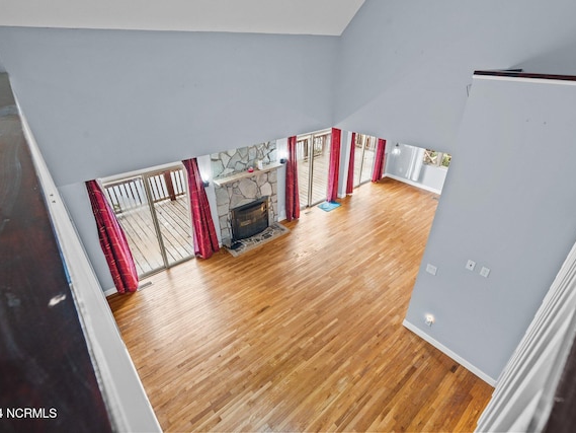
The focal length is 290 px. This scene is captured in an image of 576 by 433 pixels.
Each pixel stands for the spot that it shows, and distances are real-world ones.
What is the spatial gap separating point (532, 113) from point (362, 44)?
11.0ft

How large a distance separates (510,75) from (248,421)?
4.29 meters

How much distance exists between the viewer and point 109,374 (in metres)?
0.28

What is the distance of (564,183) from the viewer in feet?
8.19

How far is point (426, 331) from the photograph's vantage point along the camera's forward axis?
4.13 m

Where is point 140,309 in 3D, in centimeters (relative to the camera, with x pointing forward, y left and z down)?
(464, 234, 147)

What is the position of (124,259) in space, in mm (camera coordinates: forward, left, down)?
(4747, 2650, 687)

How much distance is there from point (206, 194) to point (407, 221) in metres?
4.73

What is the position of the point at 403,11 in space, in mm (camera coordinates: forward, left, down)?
(4296, -1693, -3003)

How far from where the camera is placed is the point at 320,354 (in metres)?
3.97

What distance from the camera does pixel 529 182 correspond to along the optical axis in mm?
2686

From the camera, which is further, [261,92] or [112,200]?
[112,200]

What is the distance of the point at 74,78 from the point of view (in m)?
3.46

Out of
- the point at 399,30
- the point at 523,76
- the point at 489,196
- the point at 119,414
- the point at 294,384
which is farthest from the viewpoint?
the point at 399,30

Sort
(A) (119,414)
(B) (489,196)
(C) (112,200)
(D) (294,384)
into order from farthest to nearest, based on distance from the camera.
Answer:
1. (C) (112,200)
2. (D) (294,384)
3. (B) (489,196)
4. (A) (119,414)

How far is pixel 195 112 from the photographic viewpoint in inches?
175

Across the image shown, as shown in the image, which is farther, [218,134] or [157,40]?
[218,134]

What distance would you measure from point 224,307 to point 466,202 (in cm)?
369

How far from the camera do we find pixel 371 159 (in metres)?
10.1

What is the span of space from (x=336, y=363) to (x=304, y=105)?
4431 mm

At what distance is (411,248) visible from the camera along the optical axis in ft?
19.9

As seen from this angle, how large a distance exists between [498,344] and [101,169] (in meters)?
5.48

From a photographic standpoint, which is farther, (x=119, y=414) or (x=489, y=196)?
(x=489, y=196)
